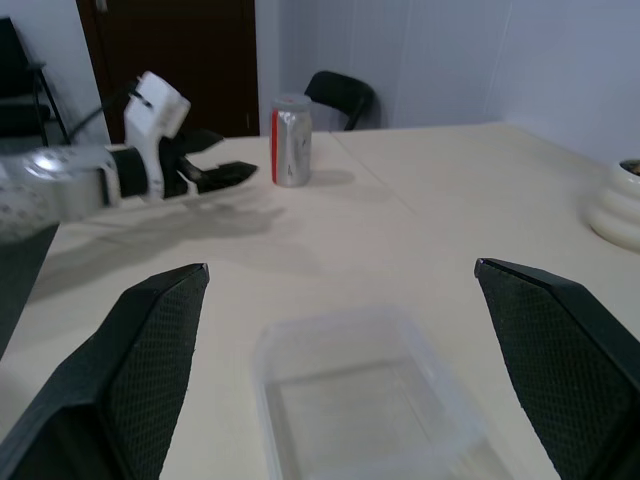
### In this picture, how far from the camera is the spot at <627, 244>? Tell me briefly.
From the lens, the spot at <627, 244> is about 0.454 meters away.

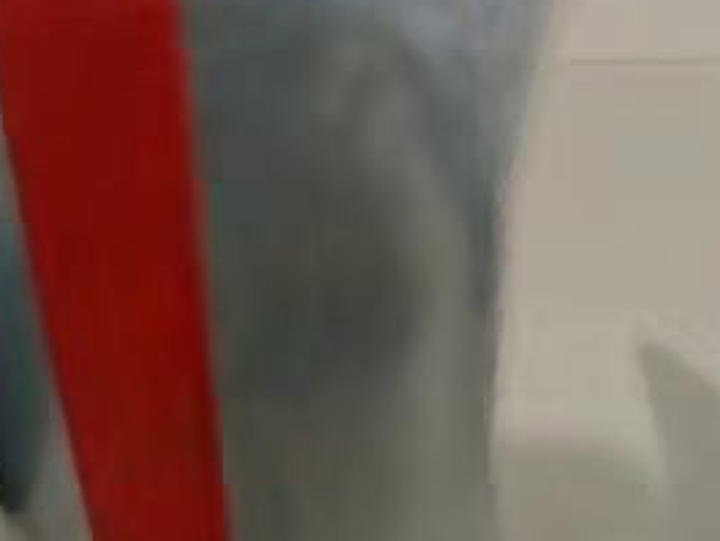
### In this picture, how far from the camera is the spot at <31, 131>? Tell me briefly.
From the lens, the spot at <31, 131> is about 0.056 meters away.

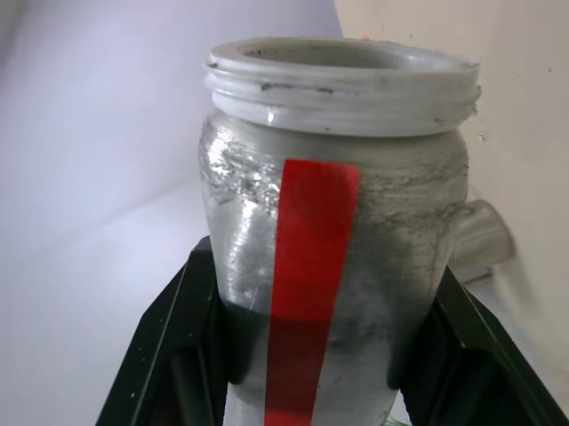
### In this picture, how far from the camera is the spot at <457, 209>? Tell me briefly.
From the lens, the spot at <457, 209> is about 0.058 meters away.

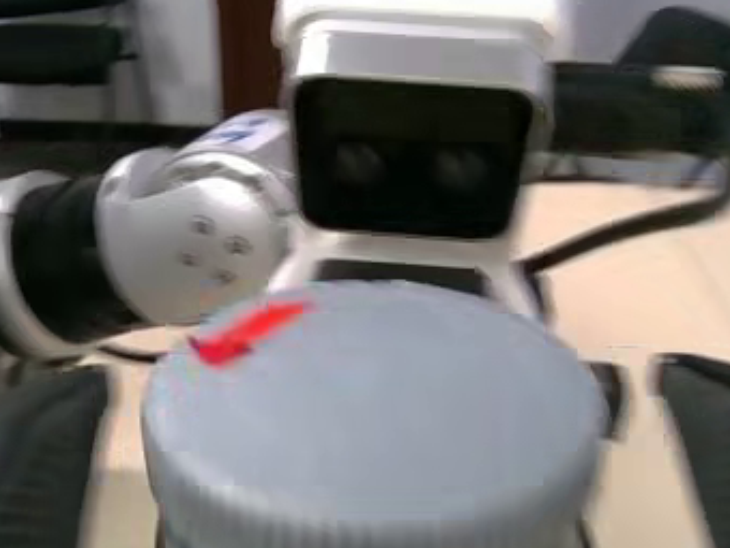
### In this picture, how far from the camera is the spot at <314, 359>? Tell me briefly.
From the lens, the spot at <314, 359> is about 0.084 meters away.

